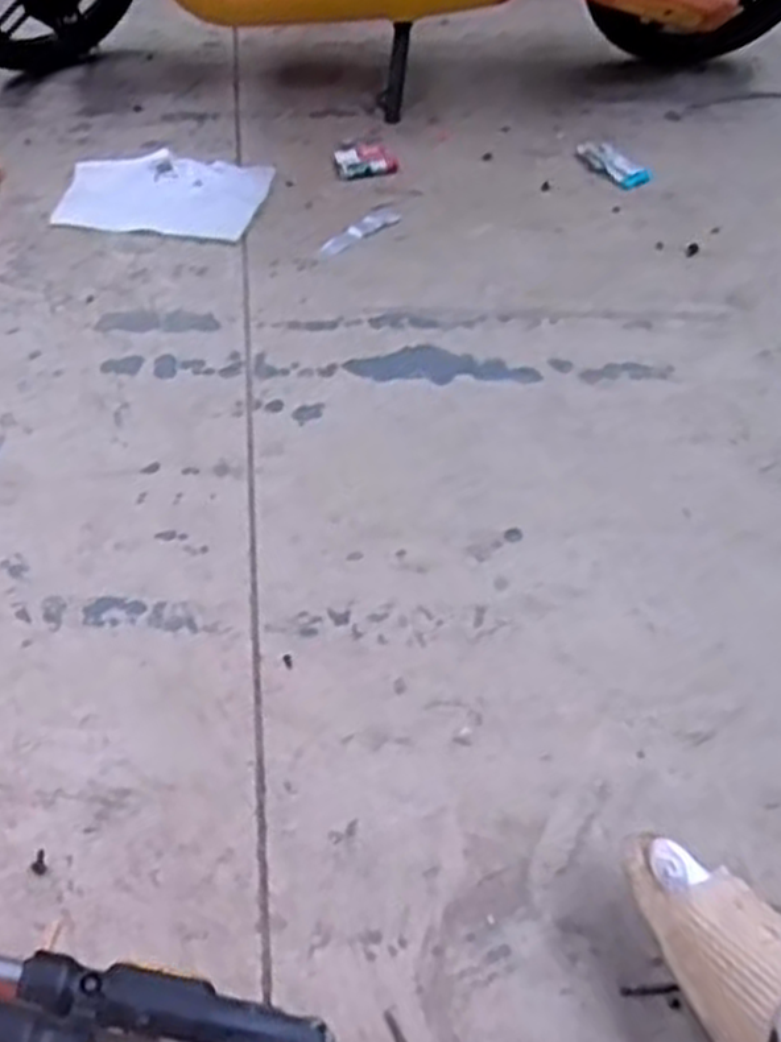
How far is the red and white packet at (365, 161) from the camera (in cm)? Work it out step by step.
Opposite edges: (334, 166), (394, 156)
Physical size ≈ 10.1 cm
Size in the image = √((394 - 334)² + (166 - 156)²) = 61 px
Focal length ≈ 1030 px
Distance from the camera = focal length · physical size / size in the image = 1030 · 10.1 / 61 = 170.5 cm
